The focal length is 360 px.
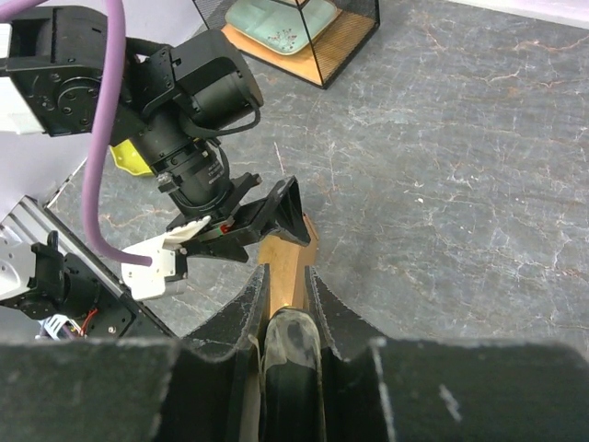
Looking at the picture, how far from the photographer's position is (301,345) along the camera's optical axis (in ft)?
0.28

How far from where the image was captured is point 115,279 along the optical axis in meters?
0.59

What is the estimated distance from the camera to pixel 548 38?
529mm

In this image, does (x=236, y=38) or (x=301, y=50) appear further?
(x=236, y=38)

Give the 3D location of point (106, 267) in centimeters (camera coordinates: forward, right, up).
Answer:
(60.8, -31.7, -7.8)

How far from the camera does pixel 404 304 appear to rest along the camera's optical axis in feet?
1.47

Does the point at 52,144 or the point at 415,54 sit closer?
the point at 415,54

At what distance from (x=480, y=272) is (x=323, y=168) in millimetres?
261

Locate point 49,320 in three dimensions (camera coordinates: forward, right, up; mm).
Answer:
(596, -408, -166)

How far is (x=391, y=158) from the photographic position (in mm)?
529

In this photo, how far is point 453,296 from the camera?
436 millimetres

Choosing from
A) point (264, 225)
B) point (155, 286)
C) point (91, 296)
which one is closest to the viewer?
point (155, 286)

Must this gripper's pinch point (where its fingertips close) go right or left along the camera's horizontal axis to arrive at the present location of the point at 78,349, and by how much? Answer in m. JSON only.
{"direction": "left", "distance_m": 0.019}

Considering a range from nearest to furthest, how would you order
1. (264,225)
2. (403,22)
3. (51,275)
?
(264,225)
(51,275)
(403,22)

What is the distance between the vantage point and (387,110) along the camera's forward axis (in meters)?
0.56

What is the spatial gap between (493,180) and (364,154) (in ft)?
0.59

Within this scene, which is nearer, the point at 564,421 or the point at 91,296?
the point at 564,421

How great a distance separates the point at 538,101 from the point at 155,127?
0.51m

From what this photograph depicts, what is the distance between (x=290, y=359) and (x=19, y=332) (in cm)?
72.0

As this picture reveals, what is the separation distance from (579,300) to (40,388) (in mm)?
506

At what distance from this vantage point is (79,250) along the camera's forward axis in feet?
2.08

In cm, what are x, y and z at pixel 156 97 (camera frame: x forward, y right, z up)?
(26.9, -10.2, 9.4)

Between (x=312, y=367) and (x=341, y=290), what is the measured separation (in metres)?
0.41

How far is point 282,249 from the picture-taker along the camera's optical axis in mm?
421

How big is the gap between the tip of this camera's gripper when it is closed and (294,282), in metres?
0.26

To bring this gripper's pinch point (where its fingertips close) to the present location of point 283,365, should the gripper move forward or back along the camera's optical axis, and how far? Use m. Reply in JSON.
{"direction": "back", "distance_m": 0.067}

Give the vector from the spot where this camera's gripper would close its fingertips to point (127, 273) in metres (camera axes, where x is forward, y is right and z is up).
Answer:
(0.135, -0.129, -0.020)
